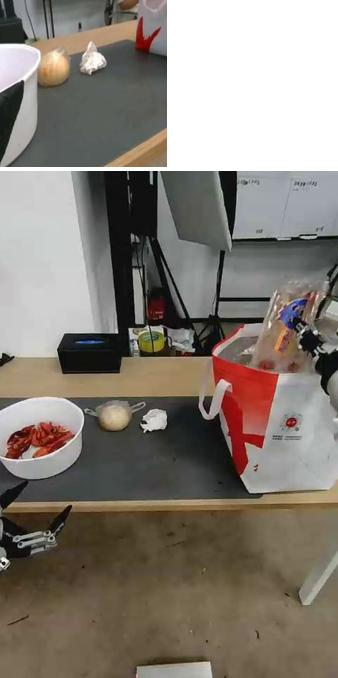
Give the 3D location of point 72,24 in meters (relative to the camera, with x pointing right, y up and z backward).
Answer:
(-0.203, 0.831, -3.444)

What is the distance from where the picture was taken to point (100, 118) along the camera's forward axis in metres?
0.32

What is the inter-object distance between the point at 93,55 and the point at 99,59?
1.8cm

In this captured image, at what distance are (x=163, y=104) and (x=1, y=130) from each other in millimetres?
311

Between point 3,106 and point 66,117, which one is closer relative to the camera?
point 3,106

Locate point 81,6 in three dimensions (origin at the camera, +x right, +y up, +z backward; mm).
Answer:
(-48, 1083, -3443)

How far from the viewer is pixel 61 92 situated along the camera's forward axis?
0.40 m

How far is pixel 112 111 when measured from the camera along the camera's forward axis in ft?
1.10

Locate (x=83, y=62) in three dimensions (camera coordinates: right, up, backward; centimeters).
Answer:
(-0.1, 4.2, -48.9)

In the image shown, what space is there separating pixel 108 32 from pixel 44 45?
30.3 centimetres

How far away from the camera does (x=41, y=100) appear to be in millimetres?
381

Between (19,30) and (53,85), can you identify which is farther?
(19,30)

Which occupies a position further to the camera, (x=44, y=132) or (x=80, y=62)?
(x=80, y=62)

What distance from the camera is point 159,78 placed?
1.393 feet

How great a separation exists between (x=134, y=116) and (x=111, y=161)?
0.320ft

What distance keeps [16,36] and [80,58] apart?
248 millimetres

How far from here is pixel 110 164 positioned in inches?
9.42

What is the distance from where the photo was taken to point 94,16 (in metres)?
3.65

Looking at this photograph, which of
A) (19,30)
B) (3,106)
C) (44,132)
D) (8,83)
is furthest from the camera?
(19,30)

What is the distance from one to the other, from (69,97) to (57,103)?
3.0cm

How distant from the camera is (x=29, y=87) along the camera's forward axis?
245mm

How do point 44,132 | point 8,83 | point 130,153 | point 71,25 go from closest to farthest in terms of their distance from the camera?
point 130,153 → point 44,132 → point 8,83 → point 71,25

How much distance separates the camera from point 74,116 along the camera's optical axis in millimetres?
328
